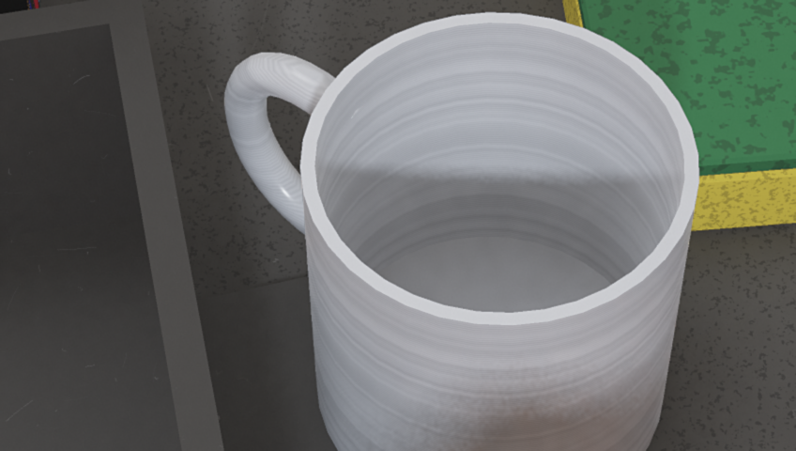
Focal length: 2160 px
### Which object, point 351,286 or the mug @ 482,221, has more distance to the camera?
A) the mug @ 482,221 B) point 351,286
A

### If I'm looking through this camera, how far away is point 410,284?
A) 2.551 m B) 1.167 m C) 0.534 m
C

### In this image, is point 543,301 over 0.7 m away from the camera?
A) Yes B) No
B

